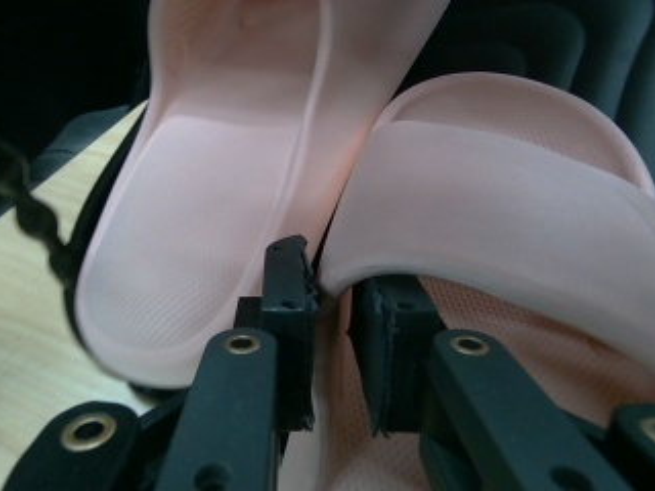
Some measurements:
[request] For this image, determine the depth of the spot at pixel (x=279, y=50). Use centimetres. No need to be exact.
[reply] 20 cm.
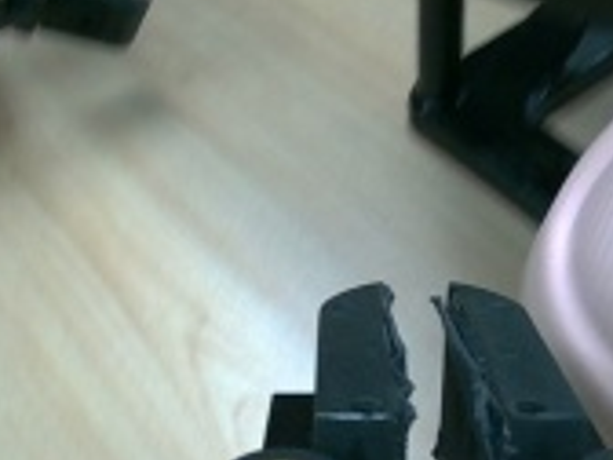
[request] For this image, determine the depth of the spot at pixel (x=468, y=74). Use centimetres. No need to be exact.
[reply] 30 cm.
